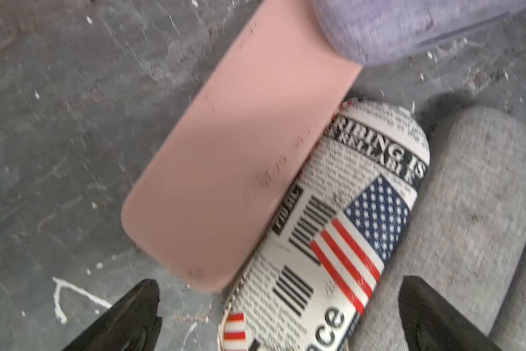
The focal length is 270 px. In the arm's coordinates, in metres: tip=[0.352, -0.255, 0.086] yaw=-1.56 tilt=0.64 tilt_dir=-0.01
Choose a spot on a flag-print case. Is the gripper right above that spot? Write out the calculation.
Flag-print case: pixel (303, 290)
Going straight down, the gripper lands at: (278, 268)
Gap right in the image ≈ 0.012 m
Gap up in the image ≈ -0.009 m
Image right, in the arm's axes = (cos(yaw), sin(yaw)) = (cos(-1.56), sin(-1.56)) = (0.011, -1.000)
Image up, in the arm's axes = (-sin(yaw), cos(yaw)) = (1.000, 0.011)
Move = gap right · image right + gap up · image up = 0.012 · (0.011, -1.000) + (-0.009) · (1.000, 0.011) = (-0.009, -0.012) m
New position = tip + move = (0.352, -0.255) + (-0.009, -0.012) = (0.343, -0.267) m
Distance to move = √((-0.009)² + (-0.012)²) = 0.015 m
Lined up (within 0.02 m)? 0.015 < 0.02, so yes
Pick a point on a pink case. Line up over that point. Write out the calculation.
Pink case: pixel (204, 198)
Going straight down, the gripper lands at: (278, 268)
Gap right in the image ≈ -0.039 m
Gap up in the image ≈ 0.032 m
Image right, in the arm's axes = (cos(yaw), sin(yaw)) = (cos(-1.56), sin(-1.56)) = (0.011, -1.000)
Image up, in the arm's axes = (-sin(yaw), cos(yaw)) = (1.000, 0.011)
Move = gap right · image right + gap up · image up = -0.039 · (0.011, -1.000) + 0.032 · (1.000, 0.011) = (0.032, 0.039) m
New position = tip + move = (0.352, -0.255) + (0.032, 0.039) = (0.384, -0.216) m
Distance to move = √(0.032² + 0.039²) = 0.050 m
Lined up before the move (within 0.02 m)? 0.050 ≥ 0.02, so no
